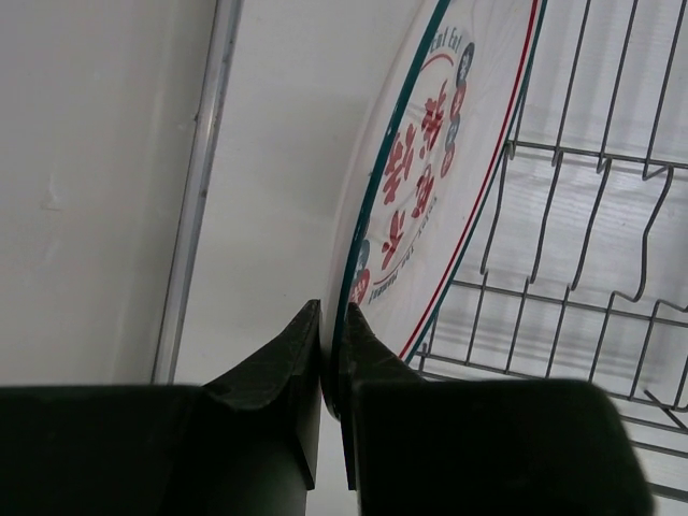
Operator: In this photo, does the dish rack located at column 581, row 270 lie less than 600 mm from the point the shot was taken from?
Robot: Yep.
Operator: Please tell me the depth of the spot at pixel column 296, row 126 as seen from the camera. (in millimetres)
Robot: About 353 mm.
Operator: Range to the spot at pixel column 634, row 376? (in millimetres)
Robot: About 325 mm.
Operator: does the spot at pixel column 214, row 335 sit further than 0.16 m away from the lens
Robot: Yep.
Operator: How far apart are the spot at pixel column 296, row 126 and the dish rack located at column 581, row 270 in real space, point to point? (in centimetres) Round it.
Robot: About 26 cm.
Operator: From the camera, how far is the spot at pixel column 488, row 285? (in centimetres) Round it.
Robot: About 34 cm.
